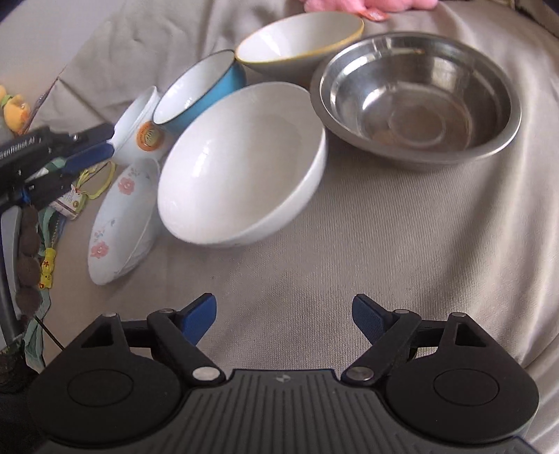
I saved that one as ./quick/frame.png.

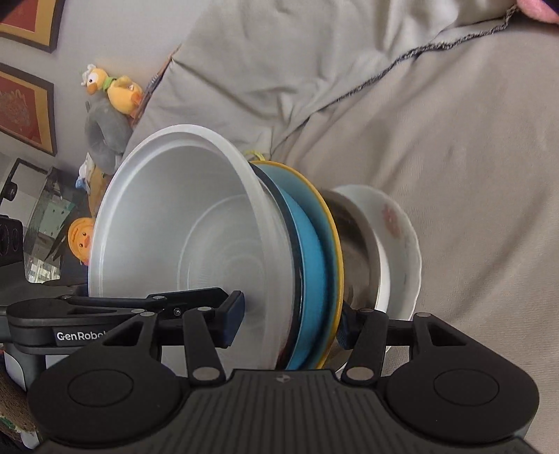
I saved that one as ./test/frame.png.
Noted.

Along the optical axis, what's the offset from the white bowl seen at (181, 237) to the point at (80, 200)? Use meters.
1.254 metres

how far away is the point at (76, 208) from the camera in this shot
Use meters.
1.390 metres

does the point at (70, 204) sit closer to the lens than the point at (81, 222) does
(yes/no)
no

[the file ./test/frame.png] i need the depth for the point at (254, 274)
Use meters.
0.148 metres

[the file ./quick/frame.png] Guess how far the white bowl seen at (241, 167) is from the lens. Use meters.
0.253 metres

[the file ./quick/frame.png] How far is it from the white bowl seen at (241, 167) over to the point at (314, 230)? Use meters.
0.098 metres

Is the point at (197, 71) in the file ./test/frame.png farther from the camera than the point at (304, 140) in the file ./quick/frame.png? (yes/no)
yes

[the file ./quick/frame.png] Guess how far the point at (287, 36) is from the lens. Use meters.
0.275 metres

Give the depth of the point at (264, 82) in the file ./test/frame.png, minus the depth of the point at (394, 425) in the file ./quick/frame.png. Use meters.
0.395 metres

